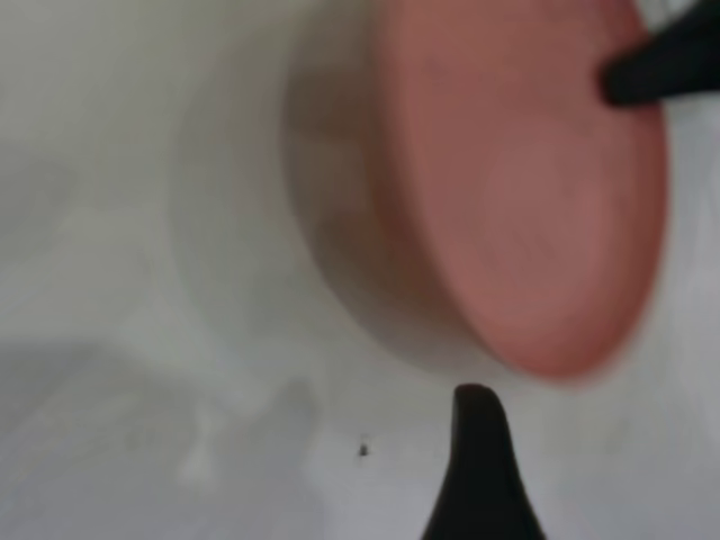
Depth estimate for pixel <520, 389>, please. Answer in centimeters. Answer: 32.5
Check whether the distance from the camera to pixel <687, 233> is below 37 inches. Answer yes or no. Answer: Yes
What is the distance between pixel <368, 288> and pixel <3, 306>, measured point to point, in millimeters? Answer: 136
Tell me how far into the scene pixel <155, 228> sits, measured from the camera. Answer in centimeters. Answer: 25.5
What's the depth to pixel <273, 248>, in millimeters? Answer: 275
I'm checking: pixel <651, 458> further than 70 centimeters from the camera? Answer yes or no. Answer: No
